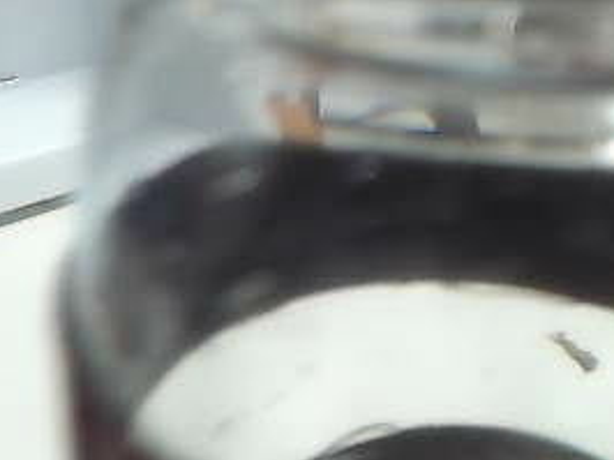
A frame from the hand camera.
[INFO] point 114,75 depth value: 33.3 centimeters
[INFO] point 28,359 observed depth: 25.3 centimeters
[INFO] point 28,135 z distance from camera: 31.5 centimeters
